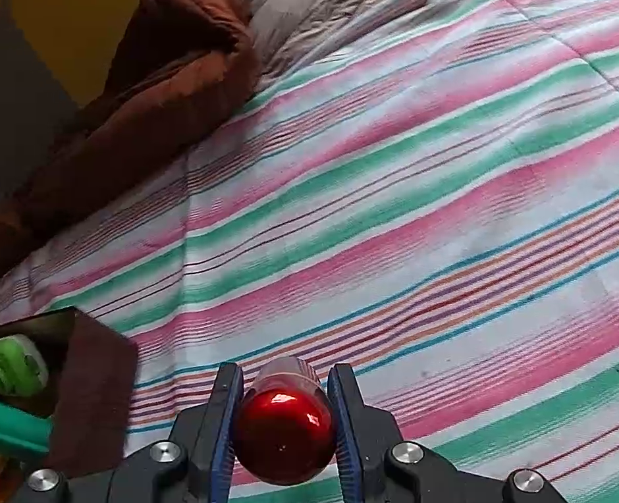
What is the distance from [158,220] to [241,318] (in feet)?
0.46

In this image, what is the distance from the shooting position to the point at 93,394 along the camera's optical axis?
200mm

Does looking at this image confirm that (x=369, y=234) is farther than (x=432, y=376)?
Yes

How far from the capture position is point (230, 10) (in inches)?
13.04

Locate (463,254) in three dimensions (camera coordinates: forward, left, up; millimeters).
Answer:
(194, -78, -1)

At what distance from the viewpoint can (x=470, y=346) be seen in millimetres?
169

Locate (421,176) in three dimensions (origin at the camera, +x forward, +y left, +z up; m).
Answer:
(0.233, -0.067, 0.045)

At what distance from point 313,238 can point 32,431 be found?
0.24 metres

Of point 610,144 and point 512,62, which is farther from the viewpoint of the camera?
point 512,62

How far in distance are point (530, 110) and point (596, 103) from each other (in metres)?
0.05

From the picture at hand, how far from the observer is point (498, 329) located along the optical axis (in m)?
0.17

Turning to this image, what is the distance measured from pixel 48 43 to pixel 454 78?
86.7cm

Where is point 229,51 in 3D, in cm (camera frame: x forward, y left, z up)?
(30.8, 6.5, 17.0)

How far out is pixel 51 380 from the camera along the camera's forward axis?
0.27 meters

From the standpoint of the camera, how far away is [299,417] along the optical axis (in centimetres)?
9.5

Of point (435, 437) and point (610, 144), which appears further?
point (610, 144)

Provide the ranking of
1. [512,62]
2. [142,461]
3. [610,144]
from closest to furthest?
[142,461], [610,144], [512,62]

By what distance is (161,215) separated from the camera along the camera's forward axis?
0.33 m

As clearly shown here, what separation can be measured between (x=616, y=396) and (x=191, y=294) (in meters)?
0.25

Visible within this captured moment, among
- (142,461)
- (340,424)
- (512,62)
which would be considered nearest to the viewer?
(142,461)

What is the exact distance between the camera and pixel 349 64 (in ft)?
1.08

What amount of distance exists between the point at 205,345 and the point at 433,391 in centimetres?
13.5

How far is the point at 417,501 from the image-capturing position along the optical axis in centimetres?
6.5
